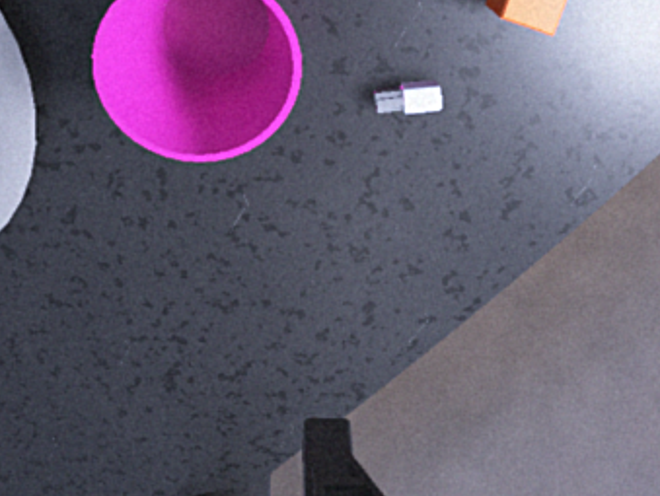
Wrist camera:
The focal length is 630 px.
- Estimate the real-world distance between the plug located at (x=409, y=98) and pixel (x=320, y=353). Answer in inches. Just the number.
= 8.2
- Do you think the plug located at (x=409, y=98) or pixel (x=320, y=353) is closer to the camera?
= plug located at (x=409, y=98)
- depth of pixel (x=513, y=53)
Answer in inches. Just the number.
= 13.2
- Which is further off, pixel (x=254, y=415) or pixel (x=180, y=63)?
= pixel (x=254, y=415)
